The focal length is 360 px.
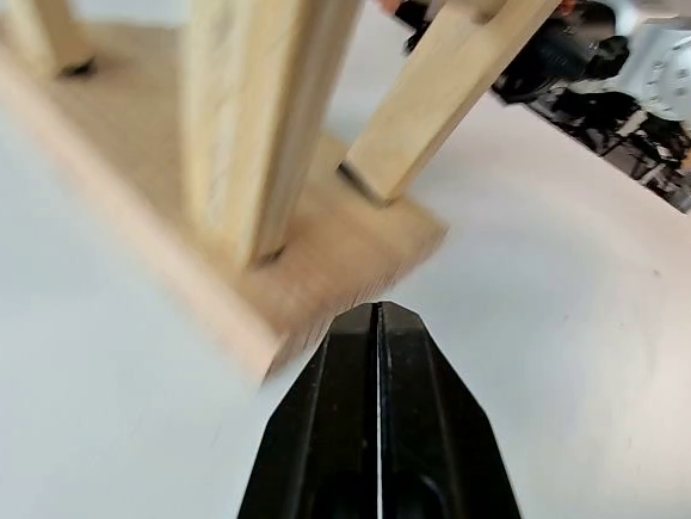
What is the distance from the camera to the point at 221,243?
0.476 ft

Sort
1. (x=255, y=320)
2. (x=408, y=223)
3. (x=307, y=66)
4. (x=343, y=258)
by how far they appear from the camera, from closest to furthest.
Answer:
(x=307, y=66)
(x=255, y=320)
(x=343, y=258)
(x=408, y=223)

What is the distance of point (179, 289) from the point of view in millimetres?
150

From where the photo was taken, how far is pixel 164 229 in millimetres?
146

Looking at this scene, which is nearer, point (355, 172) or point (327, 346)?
point (327, 346)

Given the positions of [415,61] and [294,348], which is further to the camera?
[415,61]

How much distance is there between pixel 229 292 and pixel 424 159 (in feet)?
0.422

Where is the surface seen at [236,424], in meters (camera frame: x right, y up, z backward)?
(-0.037, -0.057, -0.123)

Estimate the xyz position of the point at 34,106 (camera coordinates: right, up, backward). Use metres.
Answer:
(-0.143, 0.070, -0.181)

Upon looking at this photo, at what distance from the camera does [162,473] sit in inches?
4.30

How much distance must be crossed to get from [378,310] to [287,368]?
71 mm

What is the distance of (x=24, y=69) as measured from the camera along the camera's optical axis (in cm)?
18.6

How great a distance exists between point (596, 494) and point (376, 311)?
0.148m

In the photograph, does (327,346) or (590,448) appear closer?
(327,346)

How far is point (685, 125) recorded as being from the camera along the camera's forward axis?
25.5 cm

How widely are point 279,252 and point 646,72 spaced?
300 mm

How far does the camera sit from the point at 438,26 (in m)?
0.175

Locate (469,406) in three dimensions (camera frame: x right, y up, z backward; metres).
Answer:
(0.022, -0.025, -0.060)

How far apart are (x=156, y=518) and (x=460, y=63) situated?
211 mm

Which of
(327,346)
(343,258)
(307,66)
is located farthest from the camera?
(343,258)

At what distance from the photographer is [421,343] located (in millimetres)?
70

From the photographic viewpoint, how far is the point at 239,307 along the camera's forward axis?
133mm

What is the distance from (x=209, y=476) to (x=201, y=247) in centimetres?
8.1
